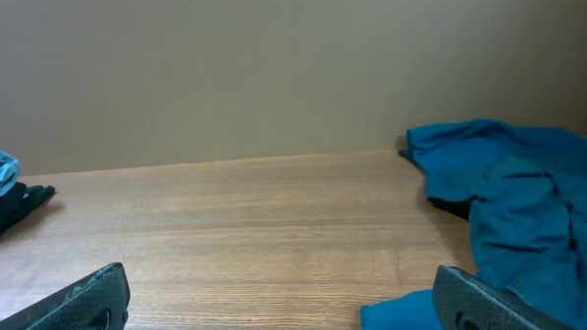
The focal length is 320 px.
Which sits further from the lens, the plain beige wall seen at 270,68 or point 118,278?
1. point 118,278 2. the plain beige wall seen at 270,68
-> 2
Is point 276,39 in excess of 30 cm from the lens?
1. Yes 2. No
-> 1
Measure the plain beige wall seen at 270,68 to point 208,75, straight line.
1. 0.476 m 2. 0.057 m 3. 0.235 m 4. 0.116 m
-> 4
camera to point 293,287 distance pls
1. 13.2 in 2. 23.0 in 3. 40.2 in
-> 1
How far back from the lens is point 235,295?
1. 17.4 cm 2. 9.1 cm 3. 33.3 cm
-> 3
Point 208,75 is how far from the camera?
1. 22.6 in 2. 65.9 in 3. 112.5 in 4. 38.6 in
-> 1
